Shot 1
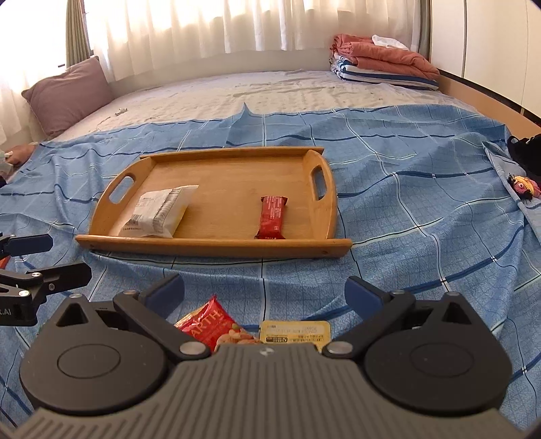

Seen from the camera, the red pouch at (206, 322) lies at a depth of nineteen centimetres.
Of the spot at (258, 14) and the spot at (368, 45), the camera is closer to the spot at (368, 45).
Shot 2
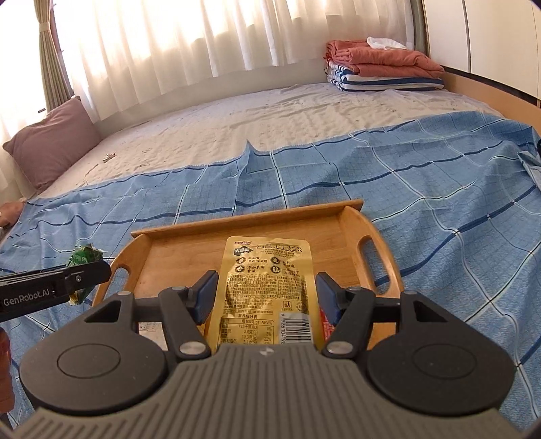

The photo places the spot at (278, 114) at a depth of eighty-seven centimetres.
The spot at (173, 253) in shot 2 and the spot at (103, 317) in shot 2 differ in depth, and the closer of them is the spot at (103, 317) in shot 2.
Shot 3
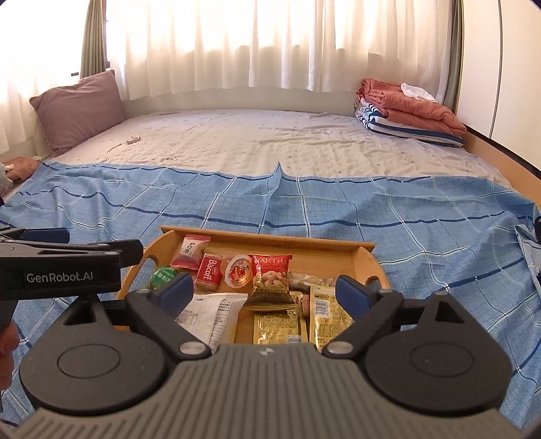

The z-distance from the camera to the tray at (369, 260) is thirty-seven centimetres.
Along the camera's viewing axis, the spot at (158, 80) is one hundred thirty-three centimetres out.
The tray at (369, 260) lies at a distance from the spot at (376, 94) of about one hundred six centimetres.
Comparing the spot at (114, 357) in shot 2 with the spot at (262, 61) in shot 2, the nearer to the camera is the spot at (114, 357) in shot 2.
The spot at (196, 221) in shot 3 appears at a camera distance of forty-eight centimetres.
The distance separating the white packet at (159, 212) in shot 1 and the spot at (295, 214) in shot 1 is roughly eighteen centimetres.
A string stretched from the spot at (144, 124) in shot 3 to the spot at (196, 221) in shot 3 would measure one hundred nine centimetres.
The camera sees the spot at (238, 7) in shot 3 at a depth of one hundred six centimetres.
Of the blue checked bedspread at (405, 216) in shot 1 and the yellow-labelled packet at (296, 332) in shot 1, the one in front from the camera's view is the yellow-labelled packet.
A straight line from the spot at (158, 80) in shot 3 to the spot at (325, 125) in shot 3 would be one hundred eight centimetres long.
